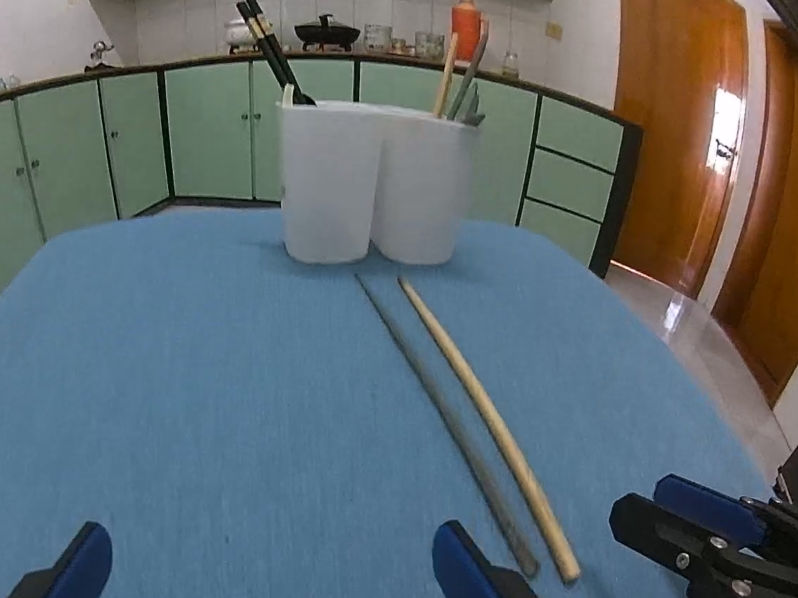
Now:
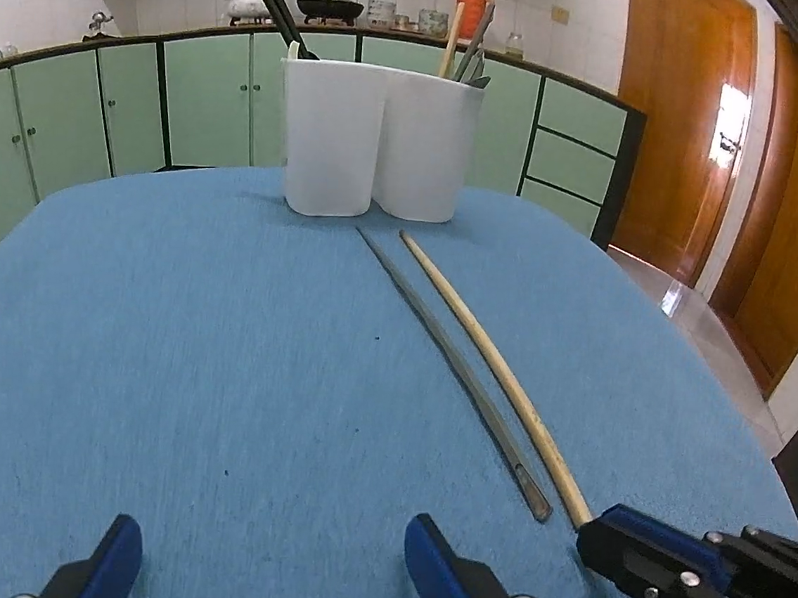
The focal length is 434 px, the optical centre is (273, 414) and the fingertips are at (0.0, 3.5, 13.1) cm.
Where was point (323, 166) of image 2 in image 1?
[320, 214]
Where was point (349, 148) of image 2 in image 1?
[346, 194]
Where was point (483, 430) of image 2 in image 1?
[475, 487]
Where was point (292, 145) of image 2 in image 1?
[290, 193]
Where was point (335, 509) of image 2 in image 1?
[332, 571]
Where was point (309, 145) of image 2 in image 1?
[306, 193]
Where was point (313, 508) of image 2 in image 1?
[311, 570]
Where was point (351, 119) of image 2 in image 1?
[347, 165]
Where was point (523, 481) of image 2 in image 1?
[513, 539]
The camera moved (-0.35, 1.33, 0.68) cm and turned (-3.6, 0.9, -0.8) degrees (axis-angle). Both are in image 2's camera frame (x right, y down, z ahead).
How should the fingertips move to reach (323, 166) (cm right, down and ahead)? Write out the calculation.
Same point in image 1: (320, 214)
Lens distortion: too large to triangulate
Depth ≈ 27.4 cm
Right of the camera ≈ 3.6 cm
Down from the camera ≈ -17.9 cm
From the fingertips = (right, down, depth) - fingertips = (3.6, -17.9, 27.4) - (0.0, 3.5, 13.1) = (3.6, -21.4, 14.3) cm
If I closed now, would that point be between the fingertips? no
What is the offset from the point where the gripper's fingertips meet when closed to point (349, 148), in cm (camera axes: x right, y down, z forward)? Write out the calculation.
Same point in image 1: (346, 194)
Lens distortion: too large to triangulate
Depth ≈ 26.3 cm
Right of the camera ≈ 5.4 cm
Down from the camera ≈ -19.0 cm
From the fingertips = (right, down, depth) - fingertips = (5.4, -19.0, 26.3) - (0.0, 3.5, 13.1) = (5.4, -22.5, 13.2) cm
If I closed now, would that point be between the fingertips? no
